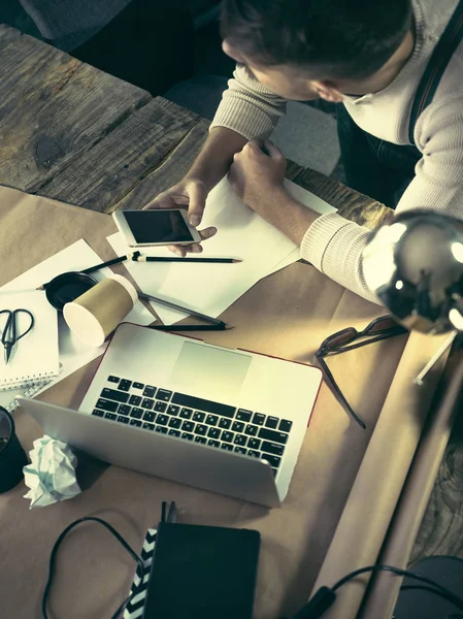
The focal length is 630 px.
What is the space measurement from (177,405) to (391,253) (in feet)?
1.50

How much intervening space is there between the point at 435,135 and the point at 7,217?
30.4 inches

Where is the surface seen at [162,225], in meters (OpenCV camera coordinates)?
(-0.12, -0.15, 1.10)

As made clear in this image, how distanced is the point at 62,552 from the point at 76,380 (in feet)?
0.86

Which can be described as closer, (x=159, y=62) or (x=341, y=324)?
(x=341, y=324)

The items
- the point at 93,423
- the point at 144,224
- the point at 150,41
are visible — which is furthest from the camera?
the point at 150,41

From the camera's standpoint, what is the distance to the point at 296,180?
3.89 feet

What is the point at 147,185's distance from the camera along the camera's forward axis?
120 centimetres

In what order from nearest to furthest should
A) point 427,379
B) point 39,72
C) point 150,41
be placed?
point 427,379 < point 39,72 < point 150,41

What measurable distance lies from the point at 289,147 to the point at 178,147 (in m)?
0.84

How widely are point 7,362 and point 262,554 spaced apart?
1.66ft

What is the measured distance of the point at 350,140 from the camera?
4.86ft

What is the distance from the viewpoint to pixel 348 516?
834 mm

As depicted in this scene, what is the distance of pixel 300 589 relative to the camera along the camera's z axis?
2.69 feet

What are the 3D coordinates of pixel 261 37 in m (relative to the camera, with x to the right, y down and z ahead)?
(0.04, -0.36, 0.83)

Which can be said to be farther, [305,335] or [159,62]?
[159,62]

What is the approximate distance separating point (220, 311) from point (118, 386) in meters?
0.21

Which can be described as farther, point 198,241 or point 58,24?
point 58,24

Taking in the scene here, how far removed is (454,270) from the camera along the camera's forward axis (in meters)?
0.58

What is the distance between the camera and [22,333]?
41.3 inches

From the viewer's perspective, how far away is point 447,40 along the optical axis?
3.10 feet

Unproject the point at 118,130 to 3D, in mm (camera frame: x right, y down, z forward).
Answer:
(-230, -362, 1266)

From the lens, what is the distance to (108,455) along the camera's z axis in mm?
884
